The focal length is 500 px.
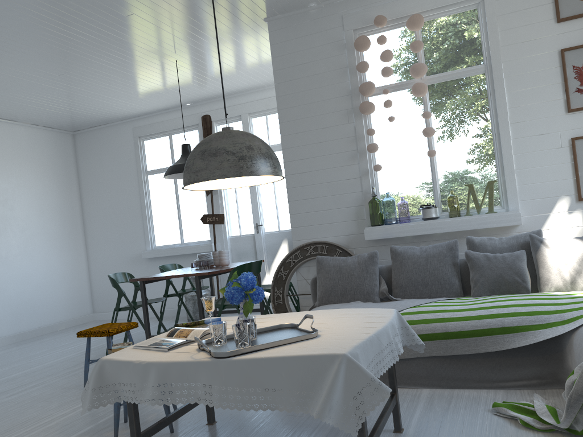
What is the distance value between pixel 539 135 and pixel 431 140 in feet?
3.22

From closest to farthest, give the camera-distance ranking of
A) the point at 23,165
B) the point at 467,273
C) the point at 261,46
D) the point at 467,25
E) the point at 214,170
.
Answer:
the point at 214,170, the point at 467,273, the point at 467,25, the point at 261,46, the point at 23,165

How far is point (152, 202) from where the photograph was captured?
30.3 ft

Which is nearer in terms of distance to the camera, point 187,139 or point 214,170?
point 214,170

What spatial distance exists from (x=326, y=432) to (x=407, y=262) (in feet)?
6.55

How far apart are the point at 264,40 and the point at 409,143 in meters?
2.38

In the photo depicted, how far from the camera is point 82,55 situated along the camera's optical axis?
20.0 ft

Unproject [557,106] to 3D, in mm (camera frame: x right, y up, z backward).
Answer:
(2446, 1115, -4650)

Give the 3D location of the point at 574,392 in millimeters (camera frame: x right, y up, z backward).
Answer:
(1413, -825, -2519)

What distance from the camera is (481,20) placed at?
490 cm

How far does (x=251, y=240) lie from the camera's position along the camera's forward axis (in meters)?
8.51

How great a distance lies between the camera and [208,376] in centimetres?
239

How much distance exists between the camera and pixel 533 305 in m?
3.69

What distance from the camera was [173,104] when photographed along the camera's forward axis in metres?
8.67

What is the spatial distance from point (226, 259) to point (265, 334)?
11.9ft

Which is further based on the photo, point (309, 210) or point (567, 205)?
point (309, 210)

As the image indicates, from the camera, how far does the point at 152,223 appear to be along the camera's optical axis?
30.4 ft

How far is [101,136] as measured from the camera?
956 centimetres

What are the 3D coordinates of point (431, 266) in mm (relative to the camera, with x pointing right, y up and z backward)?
(1267, -348, -4577)

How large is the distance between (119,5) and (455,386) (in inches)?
181

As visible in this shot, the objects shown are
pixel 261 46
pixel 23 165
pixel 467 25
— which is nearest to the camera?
pixel 467 25

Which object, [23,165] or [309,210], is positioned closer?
[309,210]

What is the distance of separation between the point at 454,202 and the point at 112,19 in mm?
9527
